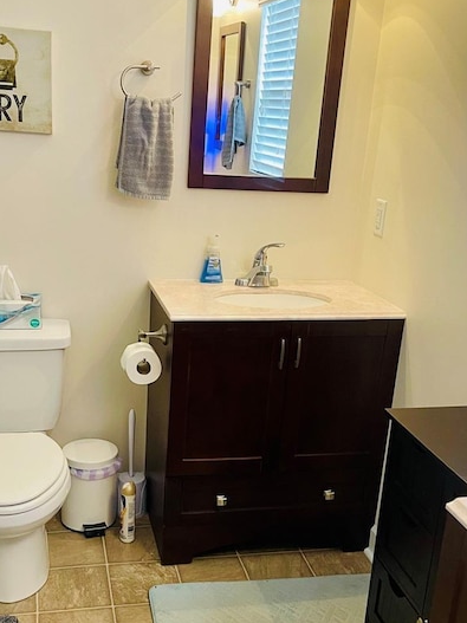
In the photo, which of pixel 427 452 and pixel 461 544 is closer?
pixel 461 544

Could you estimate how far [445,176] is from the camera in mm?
2370

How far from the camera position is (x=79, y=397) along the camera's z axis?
114 inches

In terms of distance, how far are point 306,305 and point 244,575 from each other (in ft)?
3.34

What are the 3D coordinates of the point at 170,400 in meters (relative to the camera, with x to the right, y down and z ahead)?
(-0.21, 0.30, 2.45)

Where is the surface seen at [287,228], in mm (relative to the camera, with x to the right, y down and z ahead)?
(210, -319, 2942)

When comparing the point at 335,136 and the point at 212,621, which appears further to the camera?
the point at 335,136

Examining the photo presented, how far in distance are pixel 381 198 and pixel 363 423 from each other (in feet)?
2.77

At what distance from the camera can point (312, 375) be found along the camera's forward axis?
8.37 feet

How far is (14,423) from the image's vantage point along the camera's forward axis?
264 centimetres

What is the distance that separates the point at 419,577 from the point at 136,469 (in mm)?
1533

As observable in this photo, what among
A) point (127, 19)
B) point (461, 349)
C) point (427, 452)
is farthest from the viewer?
point (127, 19)

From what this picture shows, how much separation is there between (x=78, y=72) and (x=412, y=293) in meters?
1.37

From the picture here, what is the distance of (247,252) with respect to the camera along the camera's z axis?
2.92m

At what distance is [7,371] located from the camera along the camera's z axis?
2.58 metres

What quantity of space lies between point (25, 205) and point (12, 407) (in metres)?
0.72

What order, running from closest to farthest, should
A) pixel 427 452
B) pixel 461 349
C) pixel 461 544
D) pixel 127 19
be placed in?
pixel 461 544, pixel 427 452, pixel 461 349, pixel 127 19

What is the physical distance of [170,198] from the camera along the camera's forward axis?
2.79 metres

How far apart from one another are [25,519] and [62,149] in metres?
1.29

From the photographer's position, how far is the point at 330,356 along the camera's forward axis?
8.36 ft

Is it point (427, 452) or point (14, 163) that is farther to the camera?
point (14, 163)

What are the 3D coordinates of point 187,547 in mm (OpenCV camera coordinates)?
(-167, 858, 2630)

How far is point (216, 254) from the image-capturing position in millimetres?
2841
